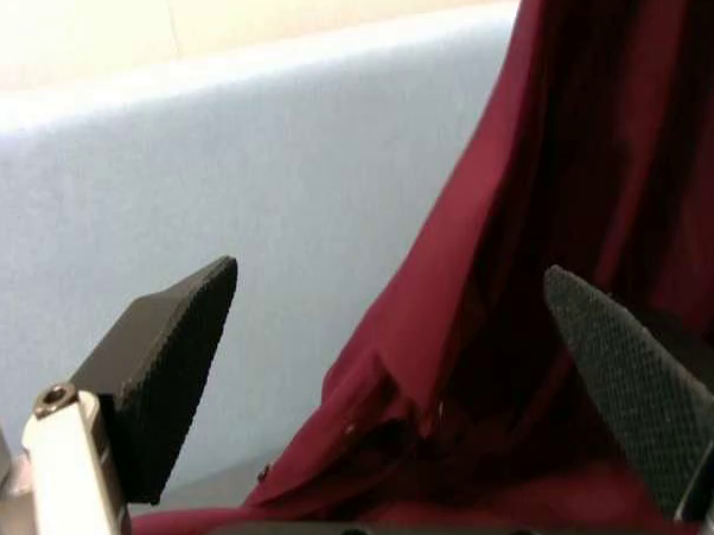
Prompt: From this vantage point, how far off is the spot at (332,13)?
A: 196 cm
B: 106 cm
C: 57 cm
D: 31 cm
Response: C

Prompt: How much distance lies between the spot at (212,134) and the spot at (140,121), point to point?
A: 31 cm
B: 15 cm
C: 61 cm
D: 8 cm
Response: D

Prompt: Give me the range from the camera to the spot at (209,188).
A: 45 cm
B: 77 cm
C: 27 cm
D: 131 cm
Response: A

